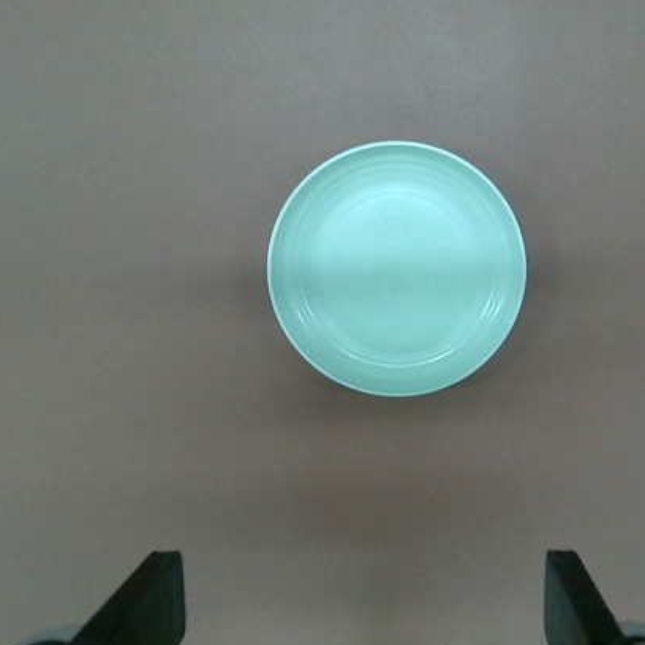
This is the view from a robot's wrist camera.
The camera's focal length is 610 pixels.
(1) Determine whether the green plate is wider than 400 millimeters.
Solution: No.
